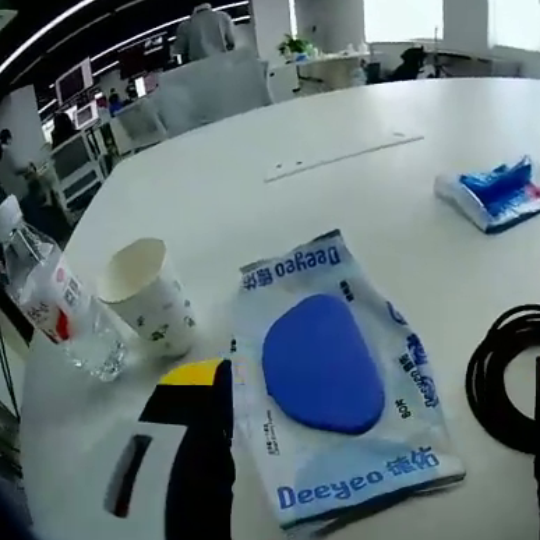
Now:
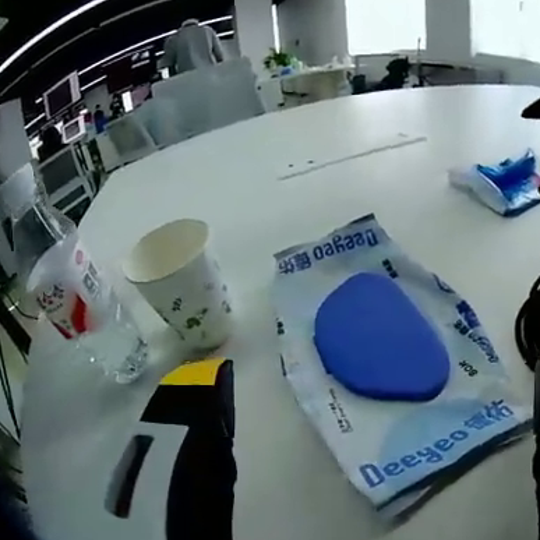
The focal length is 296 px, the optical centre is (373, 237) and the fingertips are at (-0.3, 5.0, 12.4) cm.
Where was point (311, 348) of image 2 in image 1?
[258, 368]
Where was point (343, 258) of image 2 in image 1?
[304, 276]
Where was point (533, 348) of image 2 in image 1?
[481, 397]
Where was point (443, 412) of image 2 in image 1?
[367, 449]
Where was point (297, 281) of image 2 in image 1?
[257, 297]
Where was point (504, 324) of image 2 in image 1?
[457, 362]
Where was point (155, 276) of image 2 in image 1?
[120, 297]
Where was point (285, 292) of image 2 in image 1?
[244, 308]
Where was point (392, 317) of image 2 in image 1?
[337, 345]
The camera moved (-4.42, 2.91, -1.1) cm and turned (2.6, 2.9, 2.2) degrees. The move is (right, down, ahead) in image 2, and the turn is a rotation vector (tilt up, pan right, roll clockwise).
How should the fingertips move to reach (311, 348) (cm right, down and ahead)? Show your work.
Match in image 1: (258, 368)
Lens distortion: too large to triangulate
Depth by eye ~ 18.2 cm
Right of the camera ~ -4.0 cm
Down from the camera ~ 7.3 cm
Offset = (right, down, depth) - fingertips = (-4.0, 7.3, 18.2) - (-0.3, 5.0, 12.4) = (-3.7, 2.3, 5.8) cm
Would closing now pinch that exact spot? no
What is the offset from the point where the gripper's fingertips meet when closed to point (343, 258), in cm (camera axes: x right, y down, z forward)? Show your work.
Match in image 1: (304, 276)
Lens distortion: small
Without the rotation = (304, 276) rotated by (-2.6, -2.9, -2.2) degrees = (289, 293)
Shift in x = 289 - 343 = -54 px
Pixels from centre = 289 - 373 = -84 px
Depth = (focal length * move right - pixels from centre * move ahead) / shift = (296 * (-4.42) - (-84) * (-1.1)) / (-54) = (-1308.32 - 92.4) / (-54) = -1400.72 / (-54) = 25.9 cm
Right of the camera = (x - centre x) * depth / focal length = (343 - 373) * 25.9 / 296 = -2.6 cm
Down from the camera = (y - centre y) * depth / focal length = (258 - 237) * 25.9 / 296 = 1.8 cm
Offset = (right, down, depth) - fingertips = (-2.6, 1.8, 25.9) - (-0.3, 5.0, 12.4) = (-2.3, -3.2, 13.5) cm
Would closing now pinch that exact spot? no
